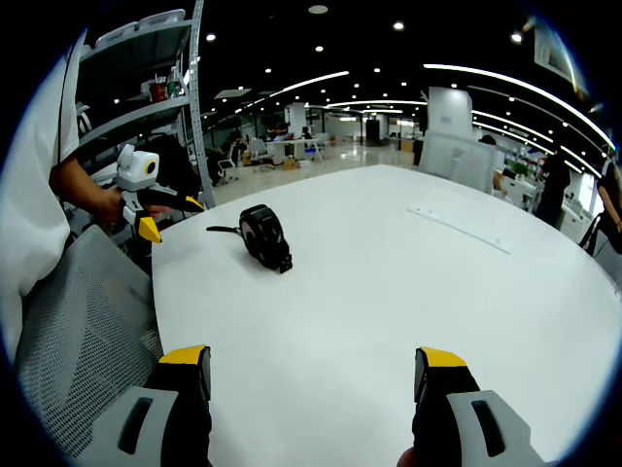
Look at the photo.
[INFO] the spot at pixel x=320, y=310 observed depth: 23.6 centimetres.
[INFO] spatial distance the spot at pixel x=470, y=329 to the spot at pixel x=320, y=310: 18.7 centimetres.
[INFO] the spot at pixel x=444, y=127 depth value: 338.3 centimetres.
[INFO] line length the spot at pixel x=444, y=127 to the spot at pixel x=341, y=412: 518.4 centimetres.
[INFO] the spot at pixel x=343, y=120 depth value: 519.1 centimetres.
